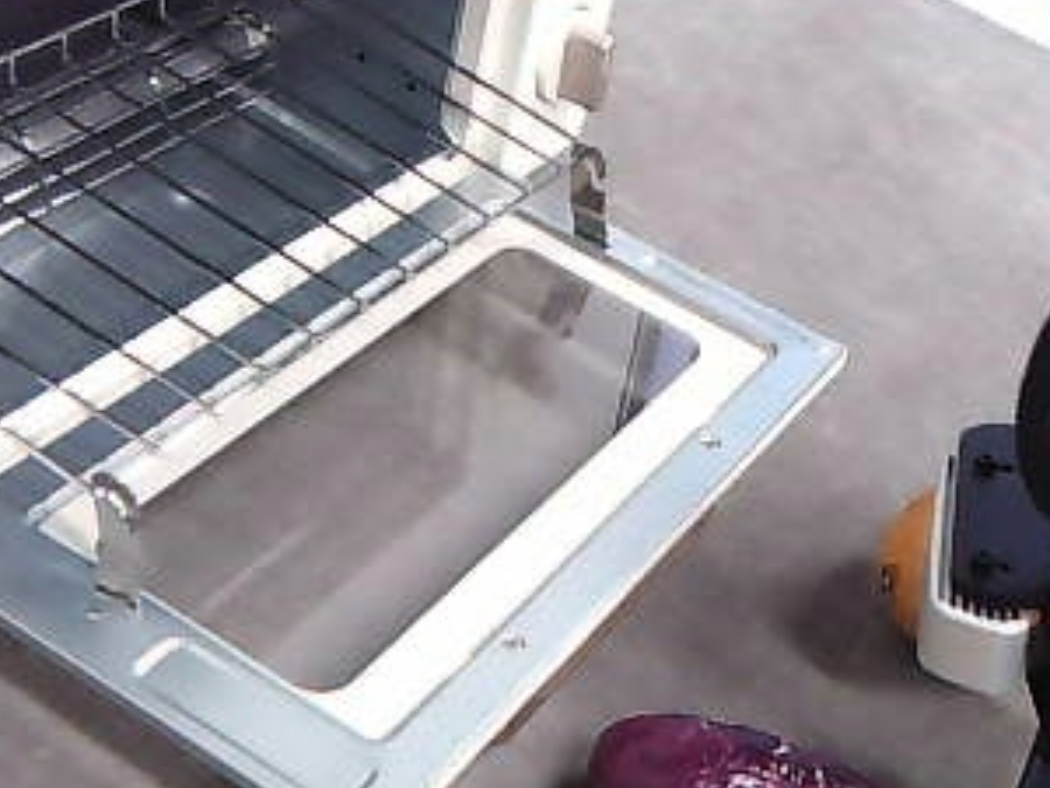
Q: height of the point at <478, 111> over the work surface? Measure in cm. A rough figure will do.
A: 7
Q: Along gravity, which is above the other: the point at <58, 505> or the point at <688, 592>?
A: point at <58, 505>
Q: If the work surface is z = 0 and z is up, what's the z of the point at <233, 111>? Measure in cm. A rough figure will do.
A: 3
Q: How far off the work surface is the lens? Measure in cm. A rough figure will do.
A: 39
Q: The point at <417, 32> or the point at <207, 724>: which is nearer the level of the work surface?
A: point at <207, 724>
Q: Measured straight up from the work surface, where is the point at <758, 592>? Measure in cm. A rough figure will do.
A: 0
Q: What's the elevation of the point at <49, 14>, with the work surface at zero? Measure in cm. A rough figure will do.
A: 6
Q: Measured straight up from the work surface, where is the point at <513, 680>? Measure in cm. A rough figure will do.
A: 5
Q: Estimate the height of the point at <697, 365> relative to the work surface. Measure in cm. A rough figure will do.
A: 4
